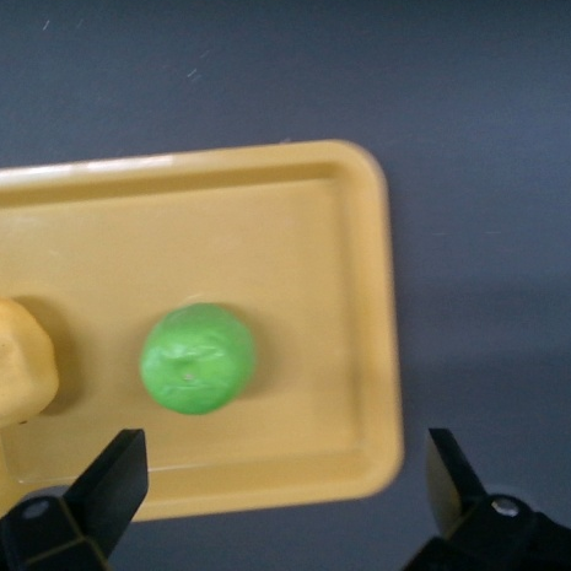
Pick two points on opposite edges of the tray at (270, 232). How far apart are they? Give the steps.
Actual size ≈ 25.7 cm
Edge pixels: (140, 157), (172, 516)
Size in the image = √((172 − 140)² + (516 − 157)²) = 360 px
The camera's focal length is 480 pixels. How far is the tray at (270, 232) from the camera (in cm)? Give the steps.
Distance = focal length × actual size / size in the image = 480 × 25.7 / 360 = 34.3 cm
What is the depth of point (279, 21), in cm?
33.3
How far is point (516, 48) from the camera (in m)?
0.346
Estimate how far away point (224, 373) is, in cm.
30.1
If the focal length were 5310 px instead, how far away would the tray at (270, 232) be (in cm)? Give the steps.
Distance = focal length × actual size / size in the image = 5310 × 25.7 / 360 = 379.1 cm
